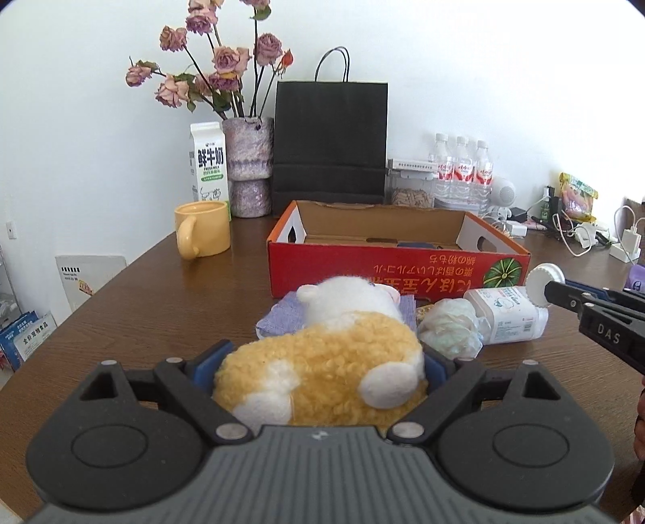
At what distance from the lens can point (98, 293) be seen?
0.35m

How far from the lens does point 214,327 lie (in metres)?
0.30

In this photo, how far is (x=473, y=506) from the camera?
0.03m

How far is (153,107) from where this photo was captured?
0.68 meters

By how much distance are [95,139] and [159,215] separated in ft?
1.22

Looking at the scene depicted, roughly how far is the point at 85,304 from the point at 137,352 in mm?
161

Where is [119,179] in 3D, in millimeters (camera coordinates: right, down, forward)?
(-636, -284, 765)

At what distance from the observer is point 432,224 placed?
0.53 m

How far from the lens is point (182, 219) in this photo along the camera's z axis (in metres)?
0.44

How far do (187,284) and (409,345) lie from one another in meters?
0.35

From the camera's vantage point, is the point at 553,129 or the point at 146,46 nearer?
the point at 146,46

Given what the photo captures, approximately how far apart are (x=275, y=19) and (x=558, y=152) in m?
0.93

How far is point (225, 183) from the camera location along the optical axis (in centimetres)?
63.0

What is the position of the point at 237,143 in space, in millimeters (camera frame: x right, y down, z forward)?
(-186, -281, 613)

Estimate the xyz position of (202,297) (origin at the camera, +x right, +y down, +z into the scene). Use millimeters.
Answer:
(-145, 35, 352)

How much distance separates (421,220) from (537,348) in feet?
1.07

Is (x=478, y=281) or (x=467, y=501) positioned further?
(x=478, y=281)

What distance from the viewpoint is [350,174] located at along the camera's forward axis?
648 mm

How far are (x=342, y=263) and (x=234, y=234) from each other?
0.32 metres

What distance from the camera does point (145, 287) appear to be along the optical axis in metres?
0.37

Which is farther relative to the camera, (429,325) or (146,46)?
(146,46)

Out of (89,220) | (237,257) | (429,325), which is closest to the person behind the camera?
(429,325)

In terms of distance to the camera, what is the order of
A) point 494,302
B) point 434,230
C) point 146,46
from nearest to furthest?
1. point 494,302
2. point 434,230
3. point 146,46
